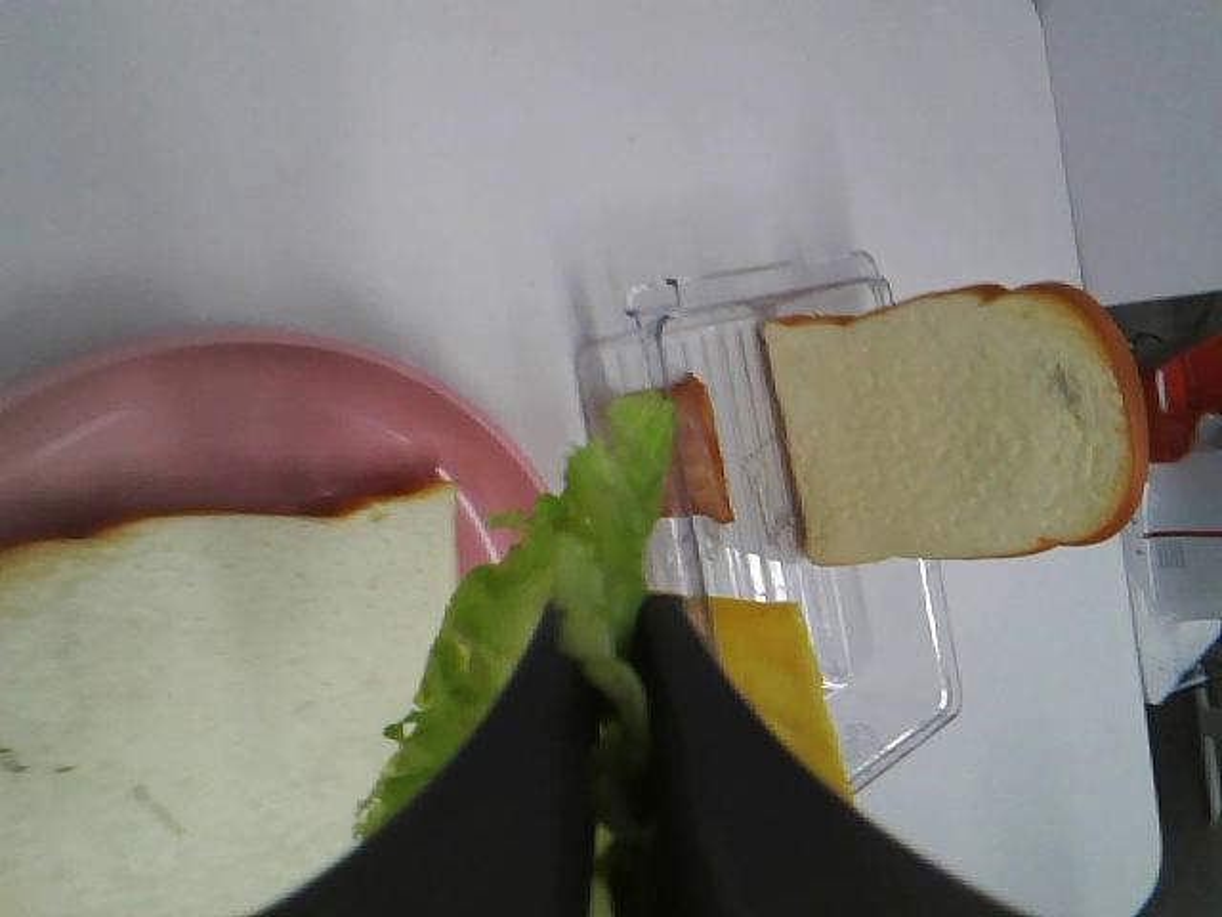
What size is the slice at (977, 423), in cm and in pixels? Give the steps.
Physical size ≈ 13.2 cm
Edge pixels: (789, 456), (1141, 396)
Size in the image = √((1141 − 789)² + (456 − 396)²) = 357 px
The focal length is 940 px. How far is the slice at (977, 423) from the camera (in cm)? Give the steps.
Depth = focal length × physical size / size in the image = 940 × 13.2 / 357 = 34.8 cm
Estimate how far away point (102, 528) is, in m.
0.233
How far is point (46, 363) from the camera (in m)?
0.237
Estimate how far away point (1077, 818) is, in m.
0.556
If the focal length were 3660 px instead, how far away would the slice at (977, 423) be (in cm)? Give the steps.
Depth = focal length × physical size / size in the image = 3660 × 13.2 / 357 = 135.3 cm
